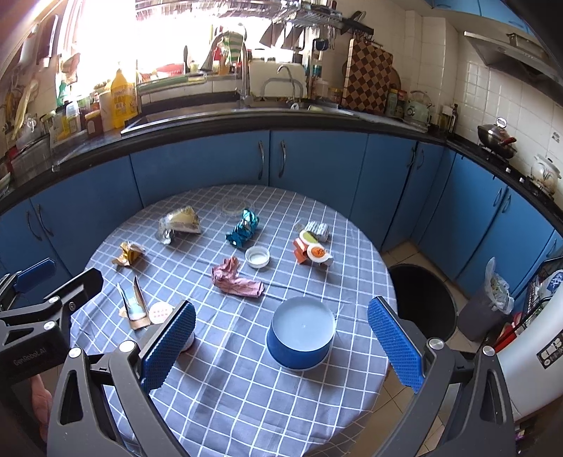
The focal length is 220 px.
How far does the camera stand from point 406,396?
61.1cm

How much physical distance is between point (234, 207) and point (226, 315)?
0.27 meters

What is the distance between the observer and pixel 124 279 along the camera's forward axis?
302 mm

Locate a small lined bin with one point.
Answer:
(493,299)

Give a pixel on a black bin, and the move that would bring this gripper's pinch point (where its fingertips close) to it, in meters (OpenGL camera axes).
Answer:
[422, 299], offset (0.381, -0.127, -0.349)

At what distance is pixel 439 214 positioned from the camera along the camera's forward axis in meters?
1.10

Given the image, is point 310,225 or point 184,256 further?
point 310,225

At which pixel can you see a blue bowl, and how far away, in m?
[301, 332], 0.215 m

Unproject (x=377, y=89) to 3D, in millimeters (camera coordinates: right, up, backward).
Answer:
(559, 866, -943)

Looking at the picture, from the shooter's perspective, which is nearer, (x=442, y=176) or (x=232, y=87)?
(x=232, y=87)

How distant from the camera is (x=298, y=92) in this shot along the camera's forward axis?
0.90 metres

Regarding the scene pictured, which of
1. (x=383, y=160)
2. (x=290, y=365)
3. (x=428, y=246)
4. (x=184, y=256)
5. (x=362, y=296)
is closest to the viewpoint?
(x=290, y=365)

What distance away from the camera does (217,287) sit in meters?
0.31

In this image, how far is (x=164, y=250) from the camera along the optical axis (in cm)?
36.5

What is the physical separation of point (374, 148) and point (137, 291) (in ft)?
2.78

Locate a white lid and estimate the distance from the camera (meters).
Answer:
(258, 257), 0.364 meters

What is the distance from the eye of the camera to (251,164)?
57.5 centimetres

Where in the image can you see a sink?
(229, 109)

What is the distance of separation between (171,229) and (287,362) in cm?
30.2

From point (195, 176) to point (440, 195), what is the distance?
132.7 centimetres

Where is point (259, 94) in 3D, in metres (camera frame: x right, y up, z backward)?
(-0.101, 0.664, -0.832)

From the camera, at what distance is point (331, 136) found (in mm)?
621
